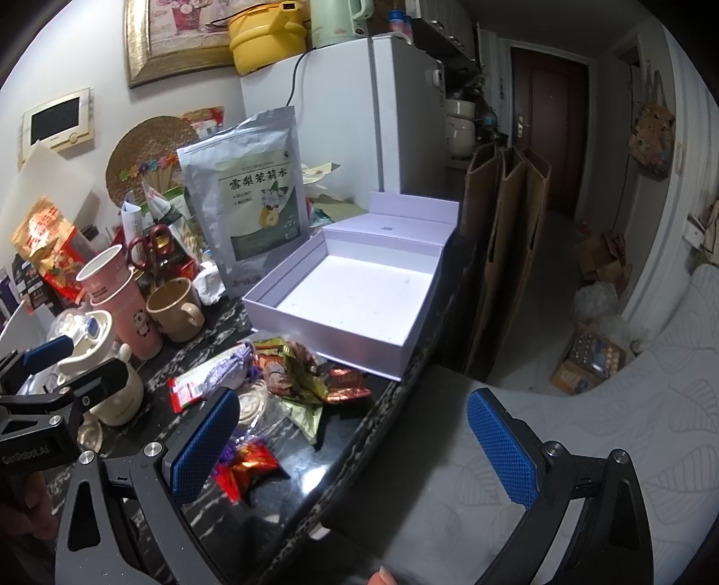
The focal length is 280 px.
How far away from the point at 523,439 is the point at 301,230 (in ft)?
1.565

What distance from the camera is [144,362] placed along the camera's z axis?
0.351m

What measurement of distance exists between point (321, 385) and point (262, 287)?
0.183 m

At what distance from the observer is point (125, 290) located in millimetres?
287

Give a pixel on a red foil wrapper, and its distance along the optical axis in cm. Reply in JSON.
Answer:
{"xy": [246, 466], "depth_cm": 21.1}

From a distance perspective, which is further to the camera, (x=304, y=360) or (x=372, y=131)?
(x=372, y=131)

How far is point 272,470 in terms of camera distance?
0.234 meters

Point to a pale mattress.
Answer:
[629, 406]

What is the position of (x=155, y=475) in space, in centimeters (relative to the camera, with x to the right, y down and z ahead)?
(-5.6, 4.8, 5.2)

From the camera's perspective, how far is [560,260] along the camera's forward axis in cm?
177.2

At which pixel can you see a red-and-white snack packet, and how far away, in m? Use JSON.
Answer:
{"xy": [186, 390], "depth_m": 0.300}

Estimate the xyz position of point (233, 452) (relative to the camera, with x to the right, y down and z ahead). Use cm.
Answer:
(-11.4, 13.7, 21.8)

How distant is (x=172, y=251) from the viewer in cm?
41.7

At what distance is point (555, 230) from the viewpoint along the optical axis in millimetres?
2183

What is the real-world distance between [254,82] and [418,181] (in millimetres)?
581

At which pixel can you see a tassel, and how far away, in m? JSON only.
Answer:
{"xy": [229, 371], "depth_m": 0.267}

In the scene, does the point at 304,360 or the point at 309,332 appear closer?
the point at 304,360

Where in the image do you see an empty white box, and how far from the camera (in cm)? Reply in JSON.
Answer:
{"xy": [360, 298], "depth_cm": 42.0}

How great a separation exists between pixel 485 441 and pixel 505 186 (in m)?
0.571

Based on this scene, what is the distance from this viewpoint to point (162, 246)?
392mm

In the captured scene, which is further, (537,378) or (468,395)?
(537,378)

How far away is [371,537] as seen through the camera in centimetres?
35.5
